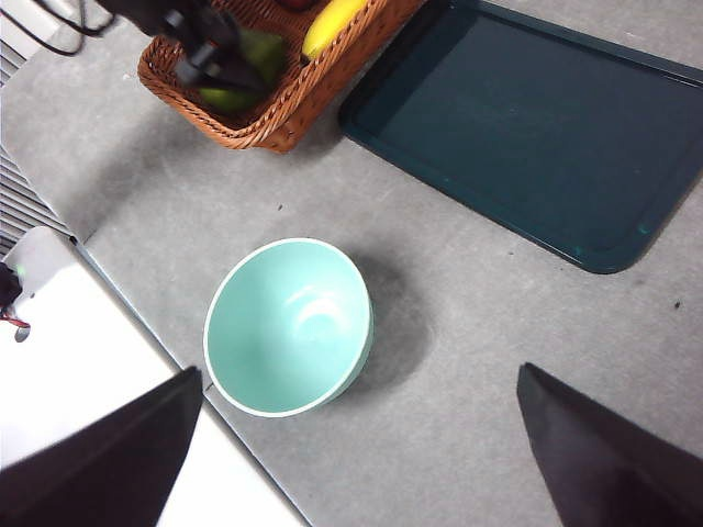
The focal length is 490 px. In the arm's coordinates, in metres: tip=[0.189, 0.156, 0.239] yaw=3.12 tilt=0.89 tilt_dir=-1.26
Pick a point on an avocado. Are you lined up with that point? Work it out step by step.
Avocado: at (255, 52)
Spot straight below the gripper: (487, 458)
Offset right in the picture ≈ -0.163 m
Offset up in the picture ≈ 0.342 m
Picture right, in the arm's axes = (cos(yaw), sin(yaw)) = (cos(3.12), sin(3.12)) = (-1.000, 0.022)
Picture up, in the arm's axes = (-sin(yaw), cos(yaw)) = (-0.022, -1.000)
Move = offset right × picture right + offset up × picture up = -0.163 × (-1.000, 0.022) + 0.342 × (-0.022, -1.000) = (0.155, -0.346) m
Goal = tip + move = (0.189, 0.156) + (0.155, -0.346) = (0.344, -0.190) m
Length of the move = √(0.155² + (-0.346)²) = 0.379 m
Lined up (within 0.02 m)? 0.379 ≥ 0.02, so no
